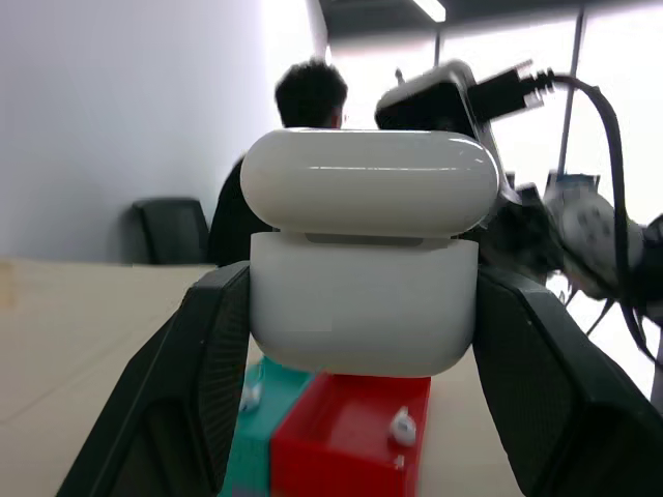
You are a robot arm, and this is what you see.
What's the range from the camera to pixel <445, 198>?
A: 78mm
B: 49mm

A

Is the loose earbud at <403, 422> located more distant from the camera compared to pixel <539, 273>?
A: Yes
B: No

A

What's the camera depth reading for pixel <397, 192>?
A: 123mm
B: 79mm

B

